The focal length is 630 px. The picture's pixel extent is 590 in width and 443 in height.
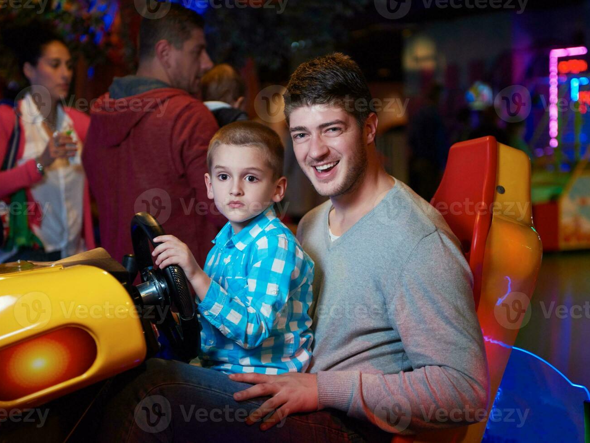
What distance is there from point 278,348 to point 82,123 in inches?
80.2

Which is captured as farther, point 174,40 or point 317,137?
point 174,40

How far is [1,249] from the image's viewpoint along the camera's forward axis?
9.02 ft

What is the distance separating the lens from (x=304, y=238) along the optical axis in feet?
5.42

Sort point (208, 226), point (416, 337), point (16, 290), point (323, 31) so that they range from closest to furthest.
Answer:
point (16, 290) → point (416, 337) → point (208, 226) → point (323, 31)

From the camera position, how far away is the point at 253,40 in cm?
460

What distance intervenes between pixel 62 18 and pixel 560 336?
342 cm

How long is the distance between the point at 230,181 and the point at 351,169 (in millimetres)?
284

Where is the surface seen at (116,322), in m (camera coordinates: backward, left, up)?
(-1.09, 0.31, -0.18)

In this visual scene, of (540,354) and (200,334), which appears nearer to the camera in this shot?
(200,334)

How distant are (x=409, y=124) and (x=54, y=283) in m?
8.50

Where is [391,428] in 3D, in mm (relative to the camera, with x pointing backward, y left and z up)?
(-1256, -194, -416)

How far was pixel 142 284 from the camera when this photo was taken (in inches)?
50.0

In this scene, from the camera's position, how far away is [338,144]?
144cm

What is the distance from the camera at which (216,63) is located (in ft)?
13.6

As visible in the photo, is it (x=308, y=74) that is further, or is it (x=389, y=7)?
(x=389, y=7)

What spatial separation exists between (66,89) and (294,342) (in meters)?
2.07

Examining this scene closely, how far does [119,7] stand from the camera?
401 cm

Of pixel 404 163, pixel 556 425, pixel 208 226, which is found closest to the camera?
pixel 556 425

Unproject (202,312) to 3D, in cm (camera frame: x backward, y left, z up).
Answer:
(-127, 19, -18)

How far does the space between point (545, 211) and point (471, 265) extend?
17.0 feet

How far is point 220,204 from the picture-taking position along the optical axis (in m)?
1.49

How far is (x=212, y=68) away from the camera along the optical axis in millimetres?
2761
